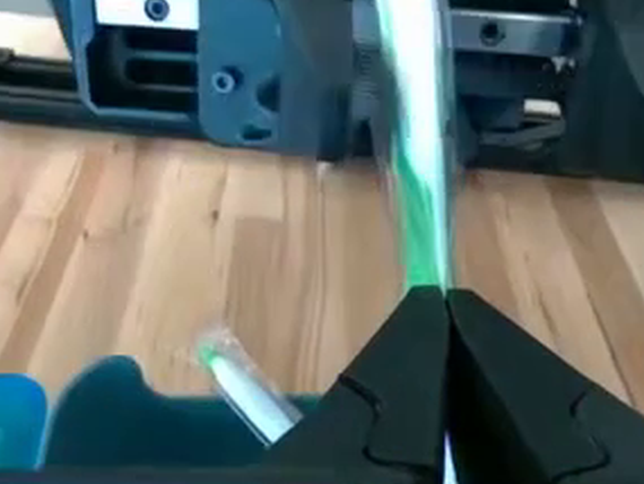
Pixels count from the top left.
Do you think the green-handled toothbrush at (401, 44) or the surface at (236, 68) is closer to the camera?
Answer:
green-handled toothbrush at (401, 44)
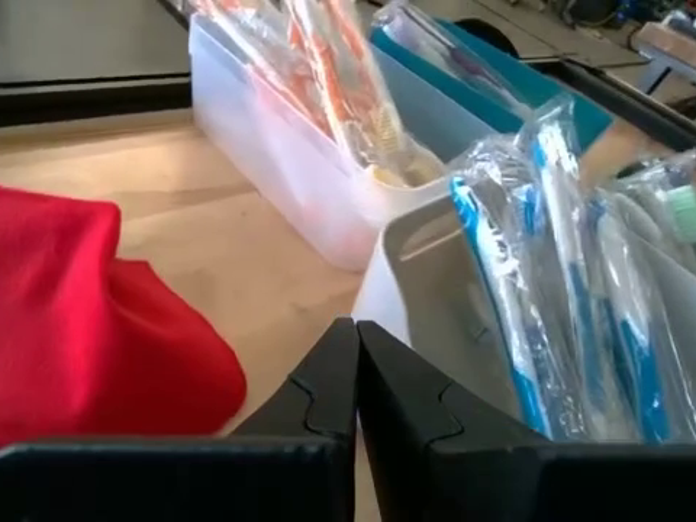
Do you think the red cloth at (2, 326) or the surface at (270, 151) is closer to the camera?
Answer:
red cloth at (2, 326)
